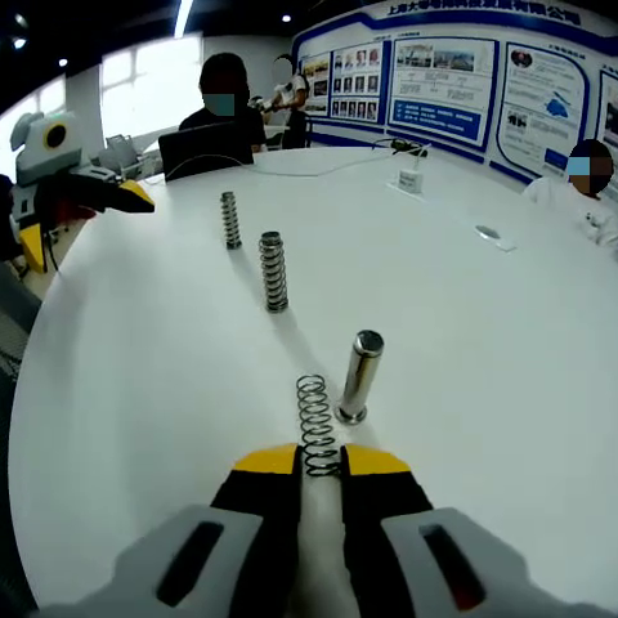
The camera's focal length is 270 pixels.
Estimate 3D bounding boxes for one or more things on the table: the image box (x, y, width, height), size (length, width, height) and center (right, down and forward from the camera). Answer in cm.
- metal pin with spring: [336, 331, 49, 94]; [1.2, 1.1, 5.7]; [2.2, 3.5, 11.4] cm

